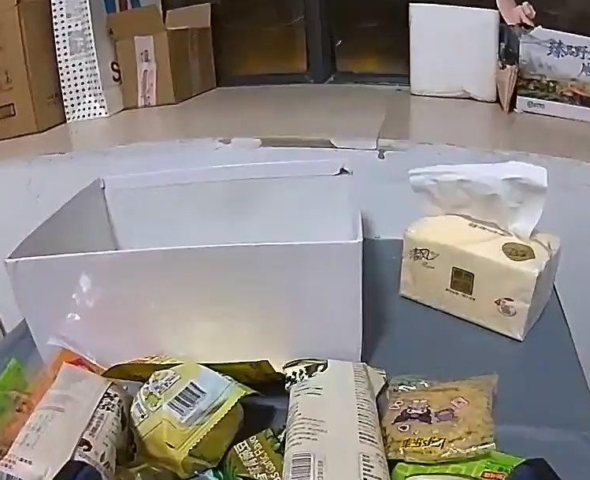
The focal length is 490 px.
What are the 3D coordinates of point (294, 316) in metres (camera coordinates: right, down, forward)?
(-0.001, 0.055, 0.350)

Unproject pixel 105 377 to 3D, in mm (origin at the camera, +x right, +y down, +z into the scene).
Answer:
(-141, 98, 328)

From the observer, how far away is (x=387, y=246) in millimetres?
582

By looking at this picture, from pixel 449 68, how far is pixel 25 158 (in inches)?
29.13

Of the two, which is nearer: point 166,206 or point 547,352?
point 547,352

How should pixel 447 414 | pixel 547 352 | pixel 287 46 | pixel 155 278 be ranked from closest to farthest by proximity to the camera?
pixel 447 414
pixel 155 278
pixel 547 352
pixel 287 46

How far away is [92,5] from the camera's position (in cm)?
82.8

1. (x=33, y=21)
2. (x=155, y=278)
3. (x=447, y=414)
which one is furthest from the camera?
(x=33, y=21)

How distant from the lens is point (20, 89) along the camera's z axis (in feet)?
2.755

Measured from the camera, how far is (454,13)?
2.543 ft

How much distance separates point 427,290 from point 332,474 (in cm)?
27.4

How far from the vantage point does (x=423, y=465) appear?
0.880ft

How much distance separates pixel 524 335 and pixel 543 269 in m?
0.066

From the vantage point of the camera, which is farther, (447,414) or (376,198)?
(376,198)

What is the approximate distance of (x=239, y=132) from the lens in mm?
626

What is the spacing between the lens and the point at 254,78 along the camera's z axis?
3.653ft

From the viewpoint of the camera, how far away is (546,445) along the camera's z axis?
0.945 feet

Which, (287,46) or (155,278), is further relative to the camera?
(287,46)

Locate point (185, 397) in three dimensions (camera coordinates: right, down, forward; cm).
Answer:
(-6.5, 9.1, 27.0)

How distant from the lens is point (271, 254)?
1.077 feet

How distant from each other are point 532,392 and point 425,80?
662mm

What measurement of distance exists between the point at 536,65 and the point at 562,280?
1.290ft

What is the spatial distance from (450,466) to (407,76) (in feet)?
3.049
